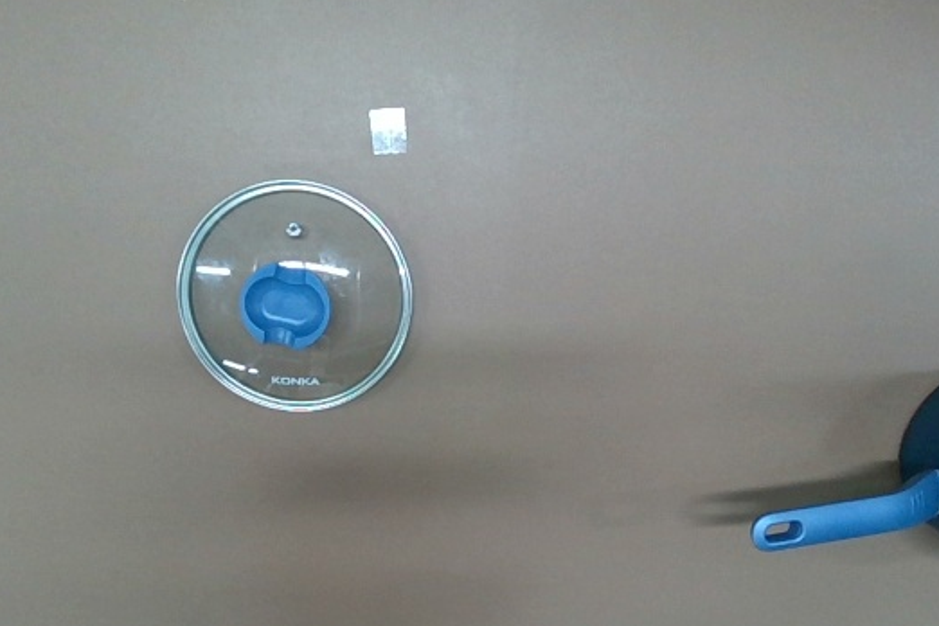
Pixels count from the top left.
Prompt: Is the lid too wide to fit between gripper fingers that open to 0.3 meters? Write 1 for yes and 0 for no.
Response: 0

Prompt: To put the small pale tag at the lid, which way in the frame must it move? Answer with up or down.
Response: down

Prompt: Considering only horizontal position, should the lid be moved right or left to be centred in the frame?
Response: right

